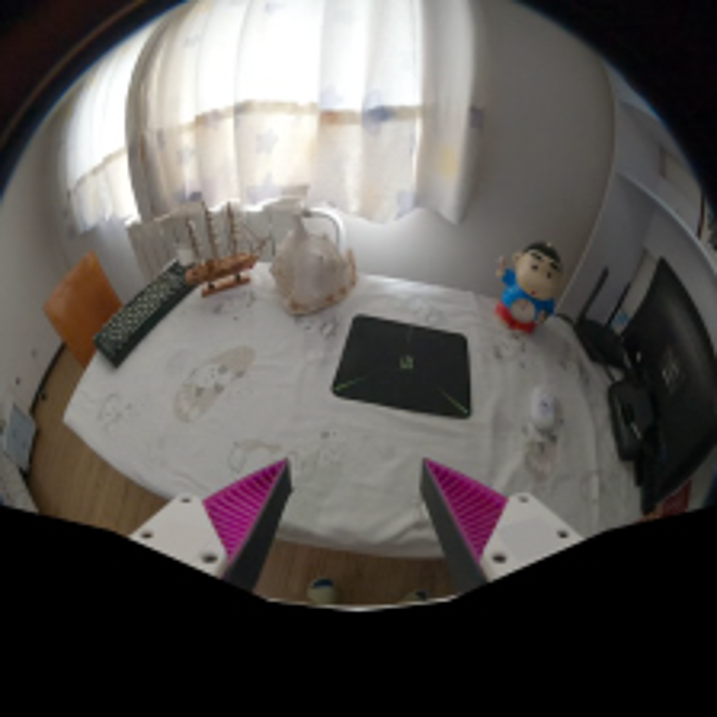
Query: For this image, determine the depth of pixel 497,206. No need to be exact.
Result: 70 cm
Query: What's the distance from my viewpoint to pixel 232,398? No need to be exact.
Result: 45 cm
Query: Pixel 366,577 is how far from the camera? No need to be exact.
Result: 87 cm
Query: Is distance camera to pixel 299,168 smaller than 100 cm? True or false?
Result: true
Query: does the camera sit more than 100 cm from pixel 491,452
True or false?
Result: false
